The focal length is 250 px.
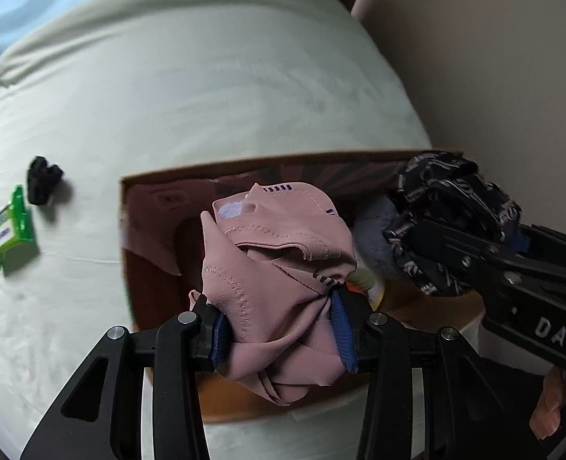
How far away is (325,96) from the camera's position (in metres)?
0.332

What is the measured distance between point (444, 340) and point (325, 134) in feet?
0.993

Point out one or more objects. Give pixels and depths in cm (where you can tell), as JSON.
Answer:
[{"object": "small green packet", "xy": [11, 232]}, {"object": "crumpled pink garment", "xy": [275, 252], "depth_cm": 9.9}]

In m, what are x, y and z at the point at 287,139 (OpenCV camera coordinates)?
(0.006, -0.116, 0.303)

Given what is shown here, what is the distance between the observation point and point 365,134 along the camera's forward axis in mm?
332

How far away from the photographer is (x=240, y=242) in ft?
0.320

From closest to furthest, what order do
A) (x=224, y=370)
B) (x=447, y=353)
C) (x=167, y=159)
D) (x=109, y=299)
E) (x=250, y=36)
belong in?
(x=447, y=353) → (x=224, y=370) → (x=109, y=299) → (x=167, y=159) → (x=250, y=36)

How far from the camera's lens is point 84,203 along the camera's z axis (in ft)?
0.761

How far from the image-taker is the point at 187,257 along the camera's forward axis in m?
0.241

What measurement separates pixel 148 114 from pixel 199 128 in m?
0.081

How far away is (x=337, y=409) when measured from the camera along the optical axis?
0.240 m

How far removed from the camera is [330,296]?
103 millimetres

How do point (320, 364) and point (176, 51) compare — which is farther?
point (176, 51)

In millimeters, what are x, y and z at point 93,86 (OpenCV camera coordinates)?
(-306, -226, 255)

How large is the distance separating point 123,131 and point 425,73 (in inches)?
24.47

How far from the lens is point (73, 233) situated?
0.222 metres

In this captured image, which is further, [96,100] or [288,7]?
[288,7]

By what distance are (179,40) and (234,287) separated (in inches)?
16.74
